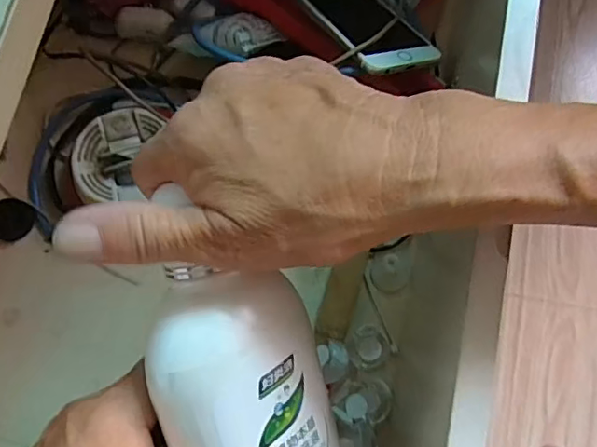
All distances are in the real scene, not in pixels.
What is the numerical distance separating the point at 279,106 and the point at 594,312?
45.8 cm

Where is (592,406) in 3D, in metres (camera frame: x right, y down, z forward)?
(0.273, 0.170, 0.499)

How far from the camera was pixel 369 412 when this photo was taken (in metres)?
0.378

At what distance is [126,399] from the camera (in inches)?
8.79

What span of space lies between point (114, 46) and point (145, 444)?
37.7 centimetres

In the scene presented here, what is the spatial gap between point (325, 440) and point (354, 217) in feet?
0.394

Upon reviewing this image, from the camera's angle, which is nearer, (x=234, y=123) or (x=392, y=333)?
(x=234, y=123)

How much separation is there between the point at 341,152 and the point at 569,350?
435mm

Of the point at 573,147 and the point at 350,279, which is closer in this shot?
the point at 573,147

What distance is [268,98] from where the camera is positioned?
19.4cm

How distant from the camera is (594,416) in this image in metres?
0.497

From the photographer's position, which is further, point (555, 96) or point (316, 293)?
point (555, 96)

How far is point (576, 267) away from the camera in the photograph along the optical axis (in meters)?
0.533

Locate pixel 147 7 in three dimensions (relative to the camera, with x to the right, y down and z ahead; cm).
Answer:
(-12.8, -18.4, 47.3)

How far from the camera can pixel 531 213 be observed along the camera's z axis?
17.4cm

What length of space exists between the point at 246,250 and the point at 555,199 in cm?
10.2

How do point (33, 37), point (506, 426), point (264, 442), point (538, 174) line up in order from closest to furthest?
point (538, 174) < point (264, 442) < point (33, 37) < point (506, 426)

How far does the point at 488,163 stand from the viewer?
0.171m

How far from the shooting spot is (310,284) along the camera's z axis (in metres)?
0.422

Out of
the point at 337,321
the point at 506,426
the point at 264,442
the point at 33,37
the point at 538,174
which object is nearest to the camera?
the point at 538,174

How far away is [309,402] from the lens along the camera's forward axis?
24.0cm

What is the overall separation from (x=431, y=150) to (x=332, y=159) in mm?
32

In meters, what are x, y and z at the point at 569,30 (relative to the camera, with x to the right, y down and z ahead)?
(0.307, -0.219, 0.613)
